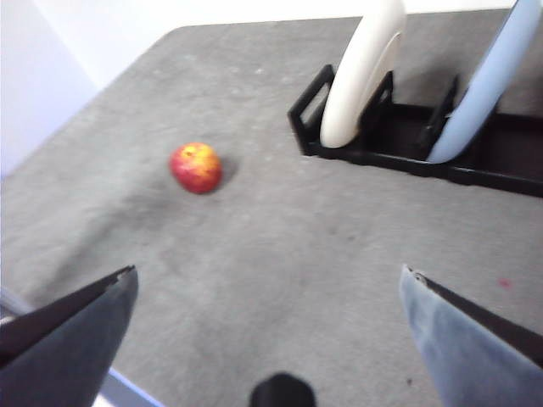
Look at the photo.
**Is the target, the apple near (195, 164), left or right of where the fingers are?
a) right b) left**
b

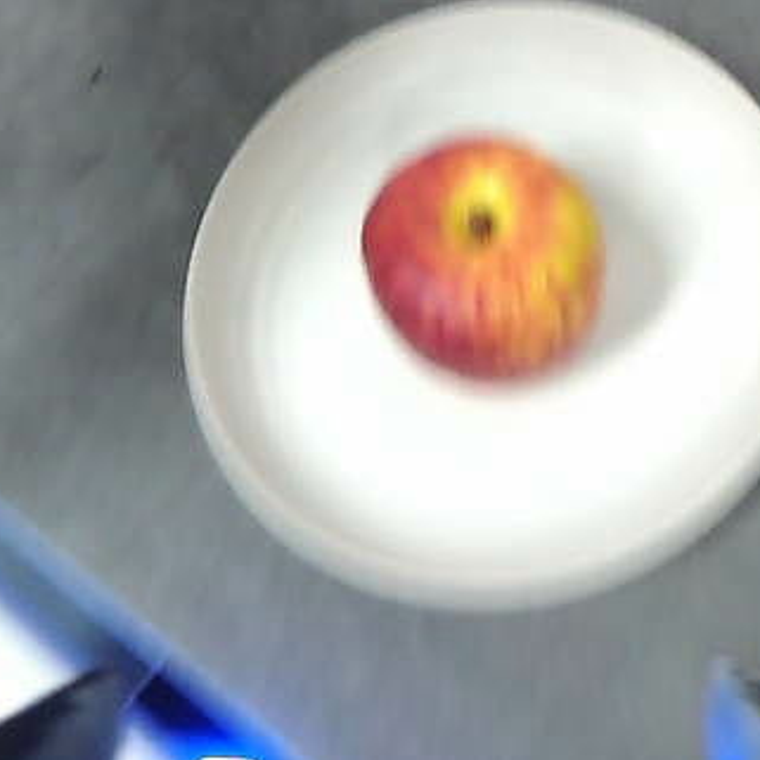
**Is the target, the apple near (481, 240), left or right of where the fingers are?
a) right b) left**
a

